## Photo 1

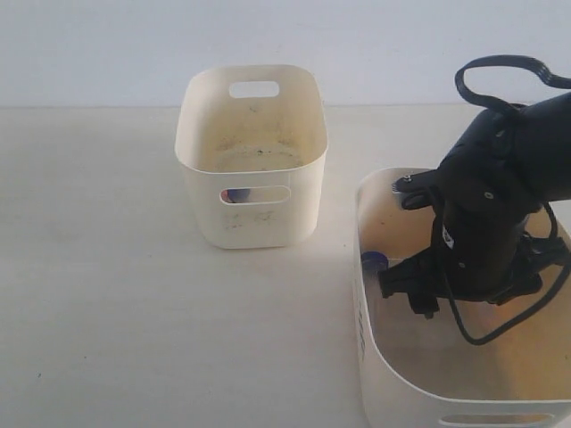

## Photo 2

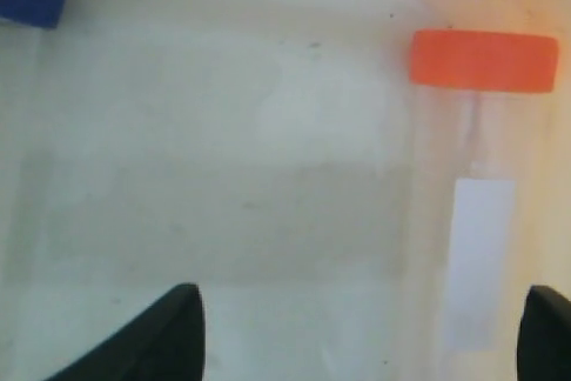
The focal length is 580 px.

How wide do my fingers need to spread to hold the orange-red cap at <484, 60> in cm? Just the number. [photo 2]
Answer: 1.3
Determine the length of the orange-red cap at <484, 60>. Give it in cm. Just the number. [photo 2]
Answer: 3.5
